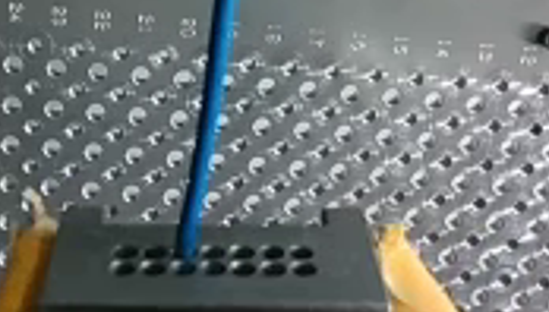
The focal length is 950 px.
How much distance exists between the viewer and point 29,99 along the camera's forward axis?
441 mm

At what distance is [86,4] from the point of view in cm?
42.8

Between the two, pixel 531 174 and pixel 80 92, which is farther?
pixel 531 174

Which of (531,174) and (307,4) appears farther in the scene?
(531,174)

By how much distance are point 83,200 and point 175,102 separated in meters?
0.067

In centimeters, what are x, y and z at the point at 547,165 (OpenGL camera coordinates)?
(13.2, -0.4, -47.4)

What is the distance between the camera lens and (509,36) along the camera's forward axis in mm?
450

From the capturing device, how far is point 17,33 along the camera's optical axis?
16.92 inches

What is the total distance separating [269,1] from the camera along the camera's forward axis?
1.428 ft

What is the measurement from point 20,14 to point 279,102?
12.8cm

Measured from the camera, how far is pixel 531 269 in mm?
494

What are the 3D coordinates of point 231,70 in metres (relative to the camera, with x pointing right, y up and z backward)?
(-0.020, 0.040, -0.445)

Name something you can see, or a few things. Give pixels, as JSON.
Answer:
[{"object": "blue cable", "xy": [231, 4]}, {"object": "grey connector", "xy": [212, 294]}]

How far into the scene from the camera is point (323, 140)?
0.460m

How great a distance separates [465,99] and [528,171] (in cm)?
5.1

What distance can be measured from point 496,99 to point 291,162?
0.101 m

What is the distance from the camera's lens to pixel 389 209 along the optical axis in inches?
18.70
